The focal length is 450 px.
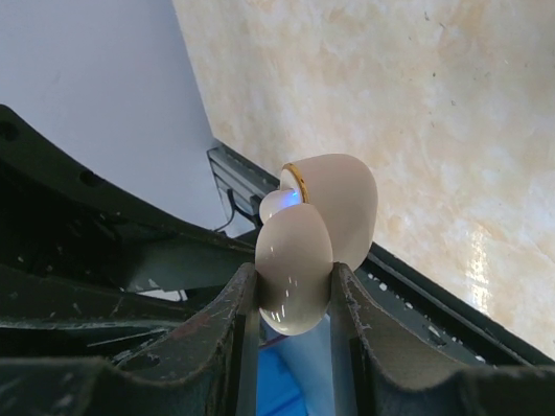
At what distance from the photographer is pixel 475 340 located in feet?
0.98

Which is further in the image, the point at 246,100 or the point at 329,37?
the point at 246,100

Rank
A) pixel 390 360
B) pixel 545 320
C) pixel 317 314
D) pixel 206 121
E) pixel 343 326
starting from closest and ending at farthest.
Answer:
pixel 390 360, pixel 343 326, pixel 317 314, pixel 545 320, pixel 206 121

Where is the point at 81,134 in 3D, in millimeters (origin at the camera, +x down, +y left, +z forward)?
(-114, 303, 721)

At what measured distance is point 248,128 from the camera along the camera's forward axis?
0.57 meters

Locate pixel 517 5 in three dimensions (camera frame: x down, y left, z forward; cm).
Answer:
(-8.3, -9.9, 17.7)

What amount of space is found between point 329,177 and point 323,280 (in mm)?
33

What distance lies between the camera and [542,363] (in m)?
0.24

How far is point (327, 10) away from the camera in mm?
306

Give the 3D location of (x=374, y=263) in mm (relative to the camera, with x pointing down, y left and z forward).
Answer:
(49, -86, 393)

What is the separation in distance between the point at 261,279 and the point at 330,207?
0.03m

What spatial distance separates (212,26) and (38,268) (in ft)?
1.40

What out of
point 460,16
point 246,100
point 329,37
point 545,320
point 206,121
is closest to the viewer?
point 460,16

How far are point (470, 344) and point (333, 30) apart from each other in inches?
9.35

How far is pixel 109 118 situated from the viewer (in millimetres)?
729

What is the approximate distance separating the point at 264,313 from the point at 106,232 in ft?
0.27

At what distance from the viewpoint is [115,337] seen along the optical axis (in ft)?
0.57

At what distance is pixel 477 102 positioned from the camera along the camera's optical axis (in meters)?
0.22

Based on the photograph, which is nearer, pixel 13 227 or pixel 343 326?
pixel 343 326

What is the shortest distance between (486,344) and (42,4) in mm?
691

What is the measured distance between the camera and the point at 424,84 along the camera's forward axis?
24.5 centimetres

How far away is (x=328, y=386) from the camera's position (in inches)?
26.47

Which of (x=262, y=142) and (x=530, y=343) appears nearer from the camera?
(x=530, y=343)
